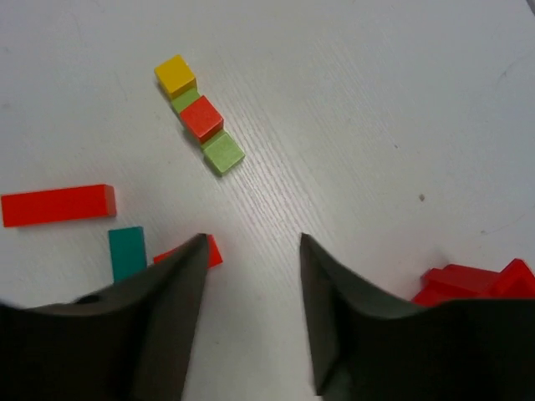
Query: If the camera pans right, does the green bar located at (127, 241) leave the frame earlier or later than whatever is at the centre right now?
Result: earlier
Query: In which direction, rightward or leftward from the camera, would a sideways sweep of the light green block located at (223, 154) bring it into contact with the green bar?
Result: leftward
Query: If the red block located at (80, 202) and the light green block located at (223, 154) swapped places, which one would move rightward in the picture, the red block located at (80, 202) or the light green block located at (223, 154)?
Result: the red block
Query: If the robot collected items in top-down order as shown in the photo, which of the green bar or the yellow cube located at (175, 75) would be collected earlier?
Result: the yellow cube
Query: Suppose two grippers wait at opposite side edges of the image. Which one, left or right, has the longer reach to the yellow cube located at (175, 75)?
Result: right
